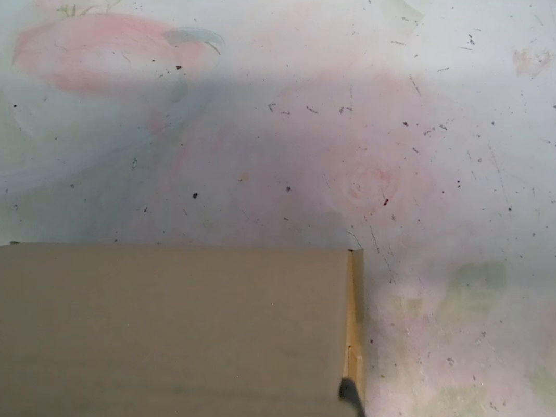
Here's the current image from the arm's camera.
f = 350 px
**Depth of pixel [141, 161] from the viewer?
[A] 11.1 in
[B] 5.7 in**
[A]

**Is pixel [146, 226] out past 5.1 in from the camera?
[A] Yes
[B] No**
[A]

**how far away is pixel [341, 237] from the camera in this shot
[A] 9.2 in
[B] 13.5 in**
[A]

**How far does pixel [496, 138] sit from pixel [341, 237]?
[A] 3.1 in
[B] 5.1 in
[C] 1.9 in
[D] 8.3 in**
[B]

